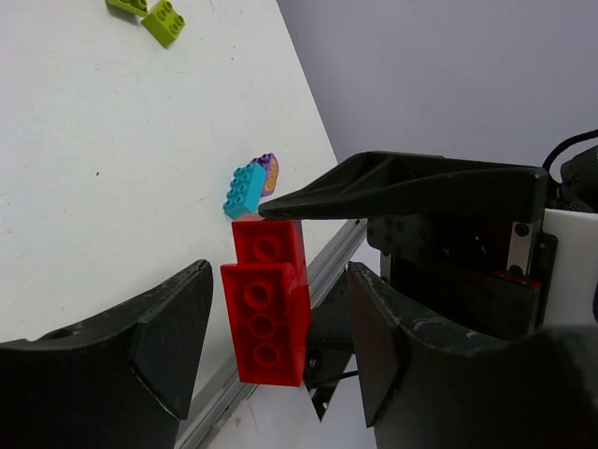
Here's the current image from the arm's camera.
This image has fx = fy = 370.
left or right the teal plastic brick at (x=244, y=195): Left
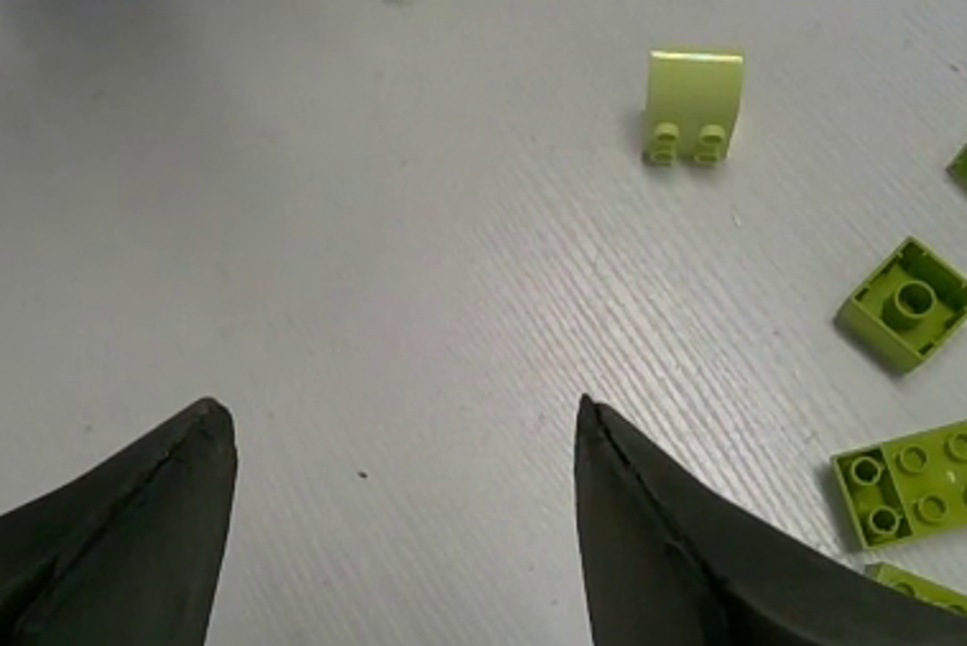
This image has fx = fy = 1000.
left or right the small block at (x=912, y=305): Right
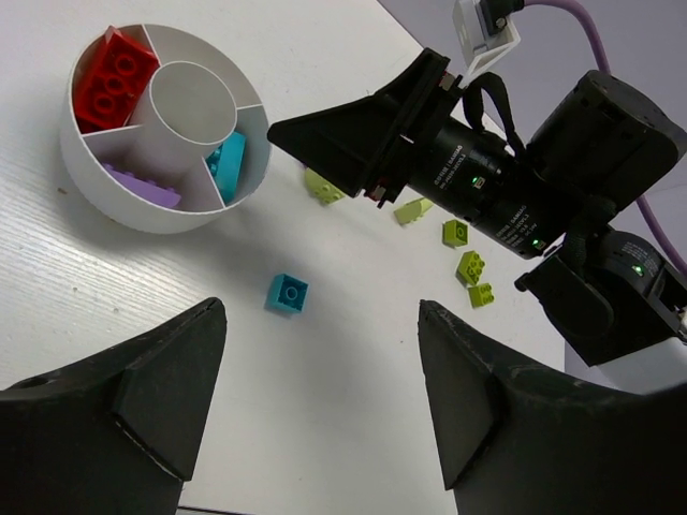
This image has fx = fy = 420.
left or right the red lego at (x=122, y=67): Left
